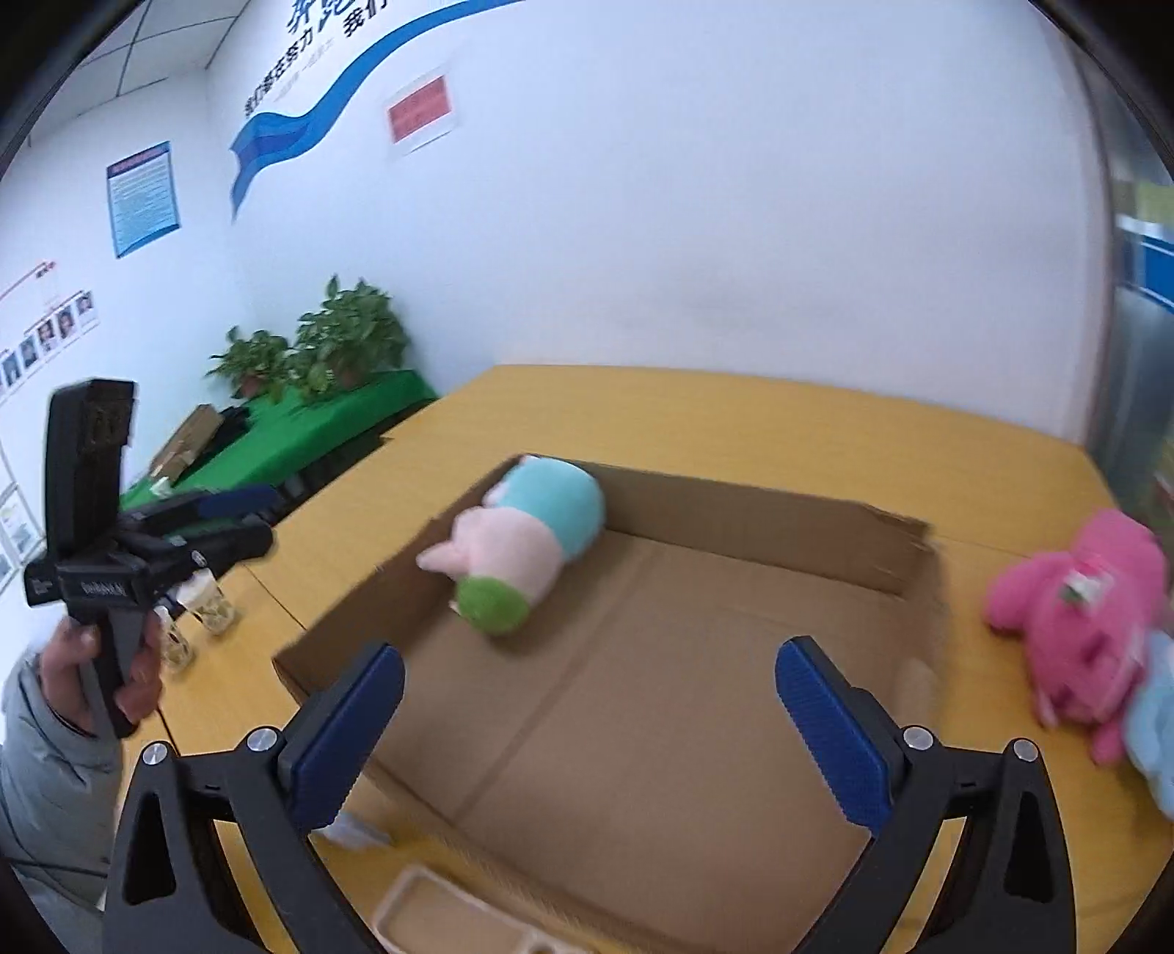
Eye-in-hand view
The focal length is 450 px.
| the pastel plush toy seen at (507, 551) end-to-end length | 7 in |
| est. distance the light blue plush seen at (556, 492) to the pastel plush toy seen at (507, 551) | 3 in |
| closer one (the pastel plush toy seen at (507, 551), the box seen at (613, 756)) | the box |
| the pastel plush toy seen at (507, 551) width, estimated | 4 in |
